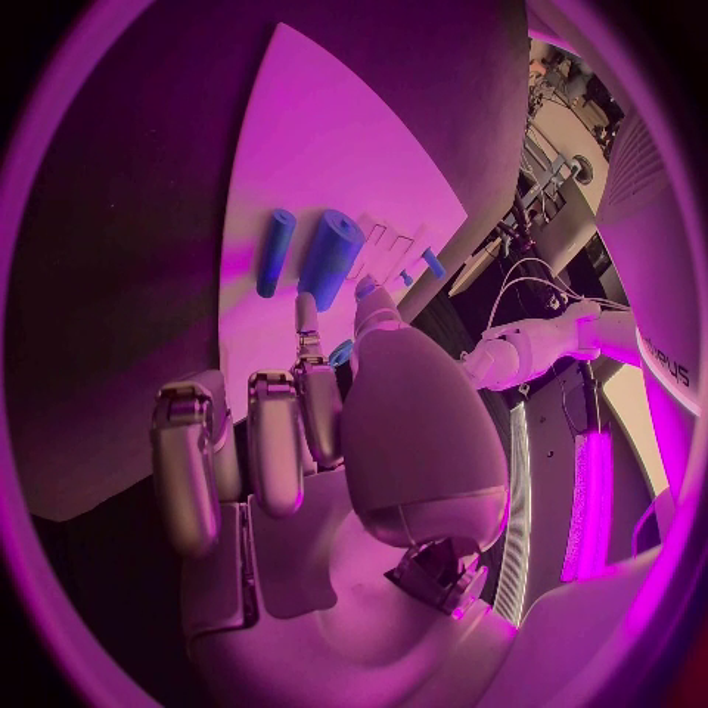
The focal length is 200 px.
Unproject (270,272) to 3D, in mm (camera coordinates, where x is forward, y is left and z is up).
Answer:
(115, 49, 41)

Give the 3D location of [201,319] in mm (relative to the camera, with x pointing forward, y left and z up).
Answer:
(123, 109, 20)

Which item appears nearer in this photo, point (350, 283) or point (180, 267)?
point (180, 267)

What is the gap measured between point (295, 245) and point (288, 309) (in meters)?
0.06

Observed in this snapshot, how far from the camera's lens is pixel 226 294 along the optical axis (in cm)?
12.0

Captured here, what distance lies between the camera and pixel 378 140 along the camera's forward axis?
0.338 feet

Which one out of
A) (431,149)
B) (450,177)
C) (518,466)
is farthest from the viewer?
(518,466)

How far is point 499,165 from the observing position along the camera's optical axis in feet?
0.73

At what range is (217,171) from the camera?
0.216 feet

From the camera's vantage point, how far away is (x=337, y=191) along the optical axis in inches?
4.67

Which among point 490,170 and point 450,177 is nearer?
point 450,177

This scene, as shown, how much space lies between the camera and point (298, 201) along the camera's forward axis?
10.7 centimetres

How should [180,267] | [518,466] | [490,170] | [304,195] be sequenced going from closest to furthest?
[180,267]
[304,195]
[490,170]
[518,466]

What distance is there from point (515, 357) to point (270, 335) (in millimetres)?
434

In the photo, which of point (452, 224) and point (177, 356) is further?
point (452, 224)

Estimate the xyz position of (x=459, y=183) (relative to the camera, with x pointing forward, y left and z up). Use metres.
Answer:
(0.202, -0.146, 0.180)

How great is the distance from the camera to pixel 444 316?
226.7cm

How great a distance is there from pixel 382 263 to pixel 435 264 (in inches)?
4.80

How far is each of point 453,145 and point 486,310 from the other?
9.290 ft

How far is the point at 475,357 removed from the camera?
35.6 cm

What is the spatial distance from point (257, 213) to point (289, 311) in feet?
0.33

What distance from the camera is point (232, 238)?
0.10 m

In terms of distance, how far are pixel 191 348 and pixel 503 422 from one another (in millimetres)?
3387
